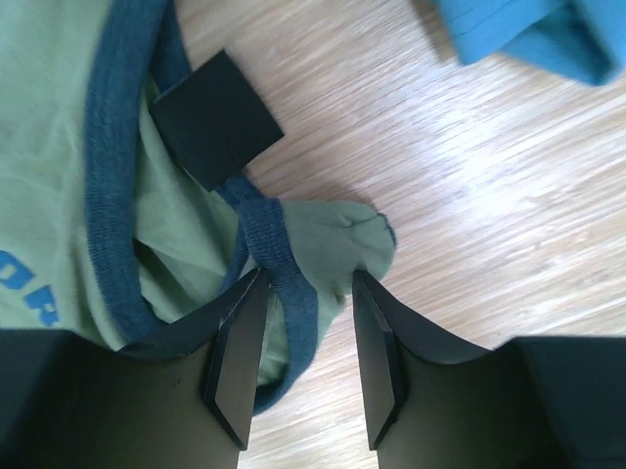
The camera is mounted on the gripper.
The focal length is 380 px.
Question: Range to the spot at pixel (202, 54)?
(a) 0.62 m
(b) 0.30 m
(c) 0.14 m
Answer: c

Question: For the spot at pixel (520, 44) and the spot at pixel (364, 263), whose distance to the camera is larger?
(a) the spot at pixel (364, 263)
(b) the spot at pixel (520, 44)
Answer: a

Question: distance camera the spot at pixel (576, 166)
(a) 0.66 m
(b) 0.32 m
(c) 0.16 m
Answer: c

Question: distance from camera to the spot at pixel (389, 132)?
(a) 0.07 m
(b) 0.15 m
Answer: b

